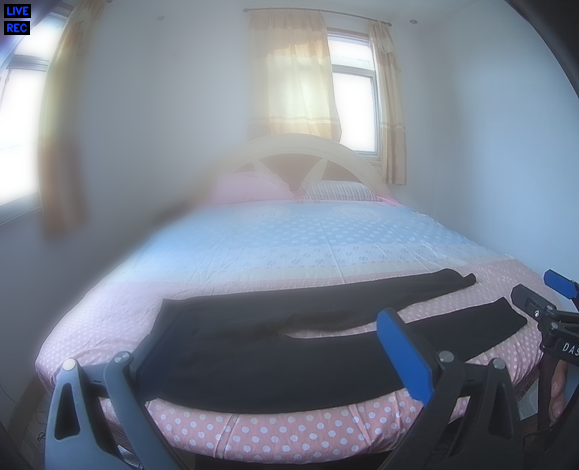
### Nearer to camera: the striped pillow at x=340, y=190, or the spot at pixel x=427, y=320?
The spot at pixel x=427, y=320

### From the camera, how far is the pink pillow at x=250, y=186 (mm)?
Approx. 1551 mm

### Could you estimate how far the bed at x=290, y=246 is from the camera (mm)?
Approx. 804 mm

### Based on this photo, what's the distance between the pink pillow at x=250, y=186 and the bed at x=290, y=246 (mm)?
Approx. 902 mm

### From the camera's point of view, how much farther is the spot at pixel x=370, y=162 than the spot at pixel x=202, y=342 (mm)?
Approx. 1573 mm

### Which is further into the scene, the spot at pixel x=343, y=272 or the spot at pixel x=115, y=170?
The spot at pixel x=115, y=170

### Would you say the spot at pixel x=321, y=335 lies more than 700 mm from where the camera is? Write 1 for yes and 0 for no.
0

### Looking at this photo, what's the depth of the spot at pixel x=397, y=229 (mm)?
Approx. 964 mm

